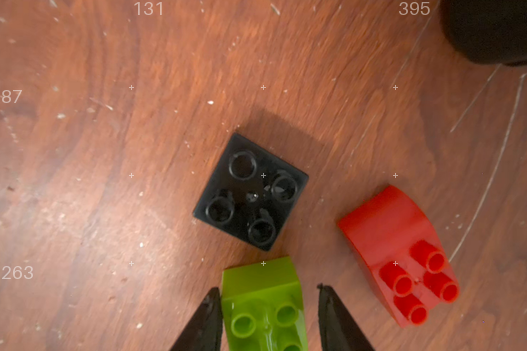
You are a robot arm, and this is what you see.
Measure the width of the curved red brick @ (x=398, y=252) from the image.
34 mm
